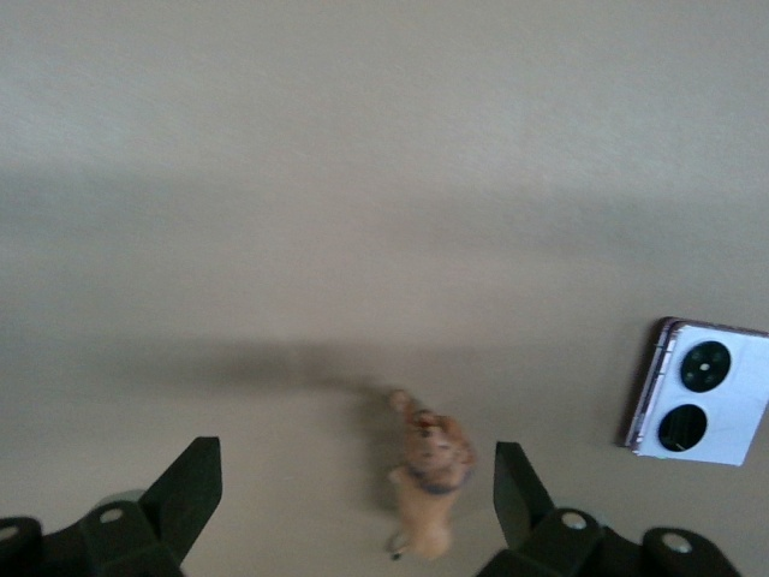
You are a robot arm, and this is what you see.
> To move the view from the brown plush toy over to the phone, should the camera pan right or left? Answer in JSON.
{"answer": "right"}
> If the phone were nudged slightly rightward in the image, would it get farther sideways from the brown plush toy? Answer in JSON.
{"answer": "yes"}
